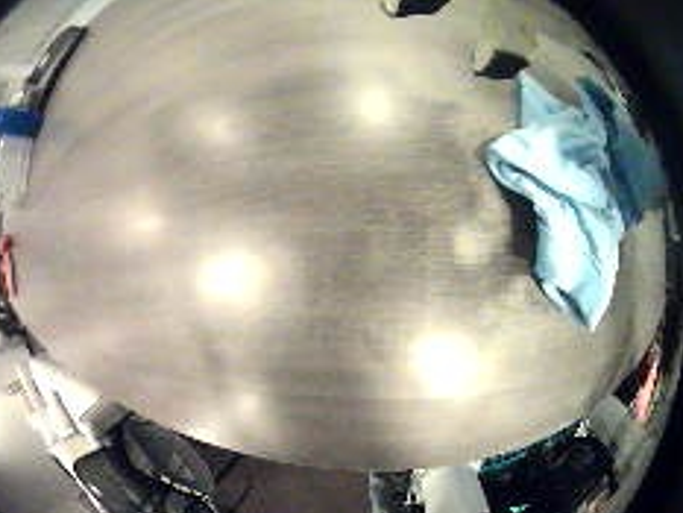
Question: What distance is the spot at pixel (329, 274) from the camera at? Roughly is fine.
Answer: 16 centimetres

Question: Find the distance between the spot at pixel (148, 282) and the camera. Roughly is fine.
Answer: 16 centimetres

Question: Guess how far the spot at pixel (165, 397) is from the lens. Roughly is fine.
Answer: 16 centimetres

